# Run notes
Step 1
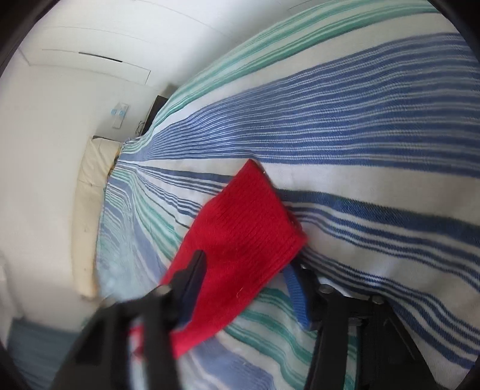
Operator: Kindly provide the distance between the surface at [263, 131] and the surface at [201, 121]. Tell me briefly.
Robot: About 9.1 centimetres, straight-line.
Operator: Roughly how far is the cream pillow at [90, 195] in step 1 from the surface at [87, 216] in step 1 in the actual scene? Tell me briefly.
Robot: Just about 19.5 centimetres.
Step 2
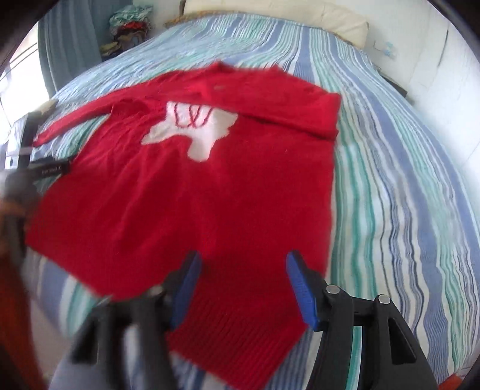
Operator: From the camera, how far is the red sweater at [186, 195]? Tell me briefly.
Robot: 15.5 centimetres or so.
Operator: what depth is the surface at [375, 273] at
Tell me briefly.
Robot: 13.5 centimetres from the camera.
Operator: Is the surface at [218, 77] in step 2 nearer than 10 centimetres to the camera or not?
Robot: No
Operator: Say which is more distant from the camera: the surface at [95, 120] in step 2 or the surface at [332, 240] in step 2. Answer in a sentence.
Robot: The surface at [95, 120] in step 2 is the farther one.
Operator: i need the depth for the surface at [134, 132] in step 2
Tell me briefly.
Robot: Roughly 21.2 centimetres from the viewpoint.
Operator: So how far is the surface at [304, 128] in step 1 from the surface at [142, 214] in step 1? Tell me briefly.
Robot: Somewhere around 40.6 centimetres.
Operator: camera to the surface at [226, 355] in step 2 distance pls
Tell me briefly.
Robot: Estimated at 9.1 centimetres.
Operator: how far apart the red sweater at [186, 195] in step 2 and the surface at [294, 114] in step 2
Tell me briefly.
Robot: 19.0 centimetres
